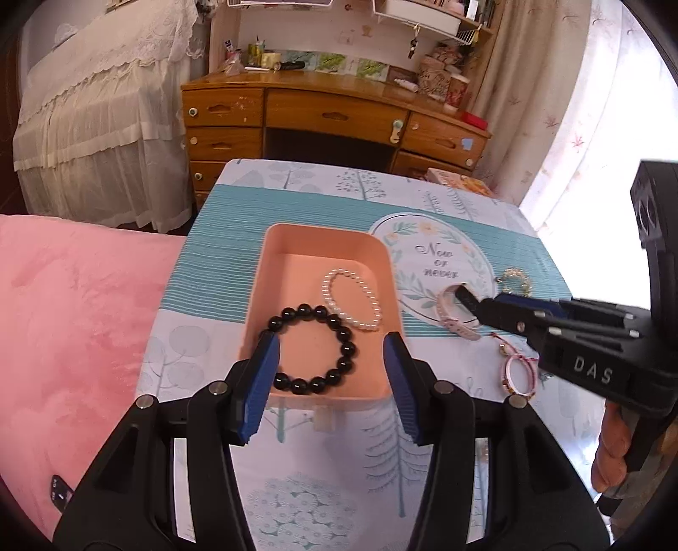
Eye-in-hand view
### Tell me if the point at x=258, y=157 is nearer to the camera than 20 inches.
Nope

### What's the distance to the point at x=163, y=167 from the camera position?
Seen from the camera, the point at x=163, y=167 lies at a depth of 34.9 inches.

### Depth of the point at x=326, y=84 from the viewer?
The camera sees the point at x=326, y=84 at a depth of 31.5 inches.

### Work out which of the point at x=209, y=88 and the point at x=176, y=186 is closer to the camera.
Depth-wise, of the point at x=209, y=88 and the point at x=176, y=186, the nearer is the point at x=209, y=88.

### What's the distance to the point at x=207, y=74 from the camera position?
The camera is separated from the point at x=207, y=74 by 34.2 inches.

